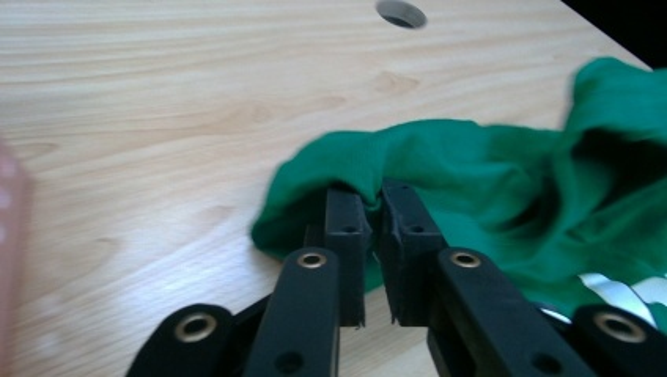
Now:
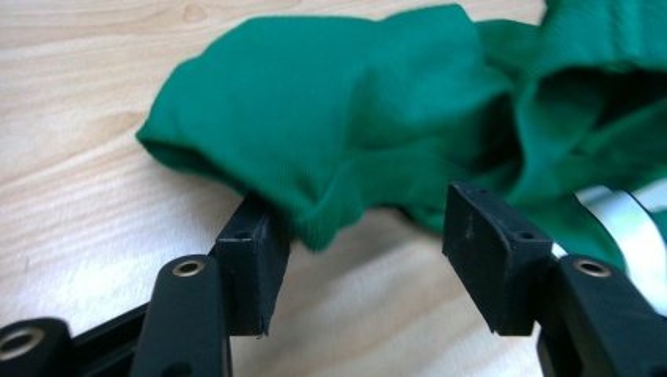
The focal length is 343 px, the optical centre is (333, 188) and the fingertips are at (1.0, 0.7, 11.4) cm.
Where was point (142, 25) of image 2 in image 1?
[224, 126]
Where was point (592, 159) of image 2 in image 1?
[586, 247]
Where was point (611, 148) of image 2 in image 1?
[603, 239]
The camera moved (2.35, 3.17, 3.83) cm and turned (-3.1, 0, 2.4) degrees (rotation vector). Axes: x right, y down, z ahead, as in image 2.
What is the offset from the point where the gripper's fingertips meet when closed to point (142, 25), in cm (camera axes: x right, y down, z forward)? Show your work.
Match in image 1: (224, 126)
Lens distortion: small
Corrected for the turn = (224, 126) rotated by (3.1, 0, -2.4) degrees = (220, 111)
Shift in y = 111 − 25 = 86 px
Pixels from centre = 111 − 188 = -77 px
Depth = (focal length × move down − pixels from centre × move ahead) / shift = (343 × 3.17 − (-77) × 3.83) / 86 = (1087.31 − (-294.91)) / 86 = 1382.22 / 86 = 16.1 cm
Right of the camera = (x − centre x) × depth / focal length = (142 − 333) × 16.1 / 343 = -9.0 cm
Down from the camera = (y − centre y) × depth / focal length = (25 − 188) × 16.1 / 343 = -7.7 cm
From the fingertips = (right, down, depth) − fingertips = (-9.0, -7.7, 16.1) − (1.0, 0.7, 11.4) = (-10.0, -8.4, 4.7) cm
Would the fingertips close on that exact spot? no
